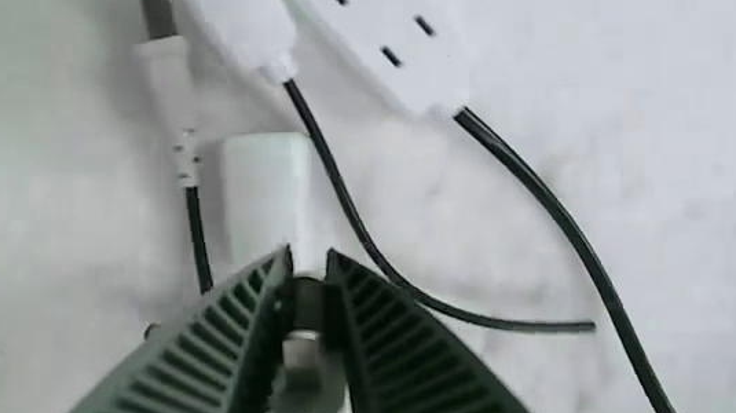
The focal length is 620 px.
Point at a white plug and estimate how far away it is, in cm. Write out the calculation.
Location: (366, 3)
Edge pixels: (354, 66), (430, 3)
Apparent size = √((430 − 354)² + (66 − 3)²) = 99 px
Actual size ≈ 2.5 cm
Distance from the camera = focal length × actual size / apparent size = 620 × 2.5 / 99 = 15.7 cm
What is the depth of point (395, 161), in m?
0.172
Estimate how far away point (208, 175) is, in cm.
16.9
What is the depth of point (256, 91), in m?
0.166
